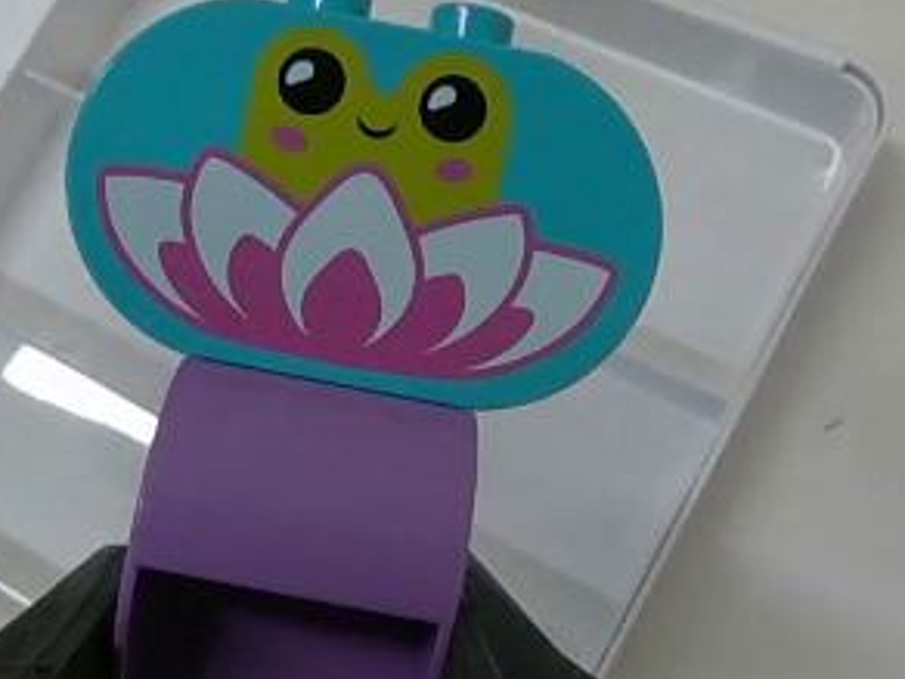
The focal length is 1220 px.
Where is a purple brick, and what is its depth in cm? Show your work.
Position in the image: (295, 516)
Edge pixels: (134, 527), (459, 590)
Span in pixels = sqrt((459 - 134)^2 + (590 - 527)^2) = 331 px
Real span ≈ 3.1 cm
Depth = focal length * real span / span in pixels = 1220 * 3.1 / 331 = 11.4 cm
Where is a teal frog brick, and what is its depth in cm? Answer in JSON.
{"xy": [367, 193], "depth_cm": 12.5}
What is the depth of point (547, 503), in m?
0.38
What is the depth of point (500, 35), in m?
0.13
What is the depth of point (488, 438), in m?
0.39
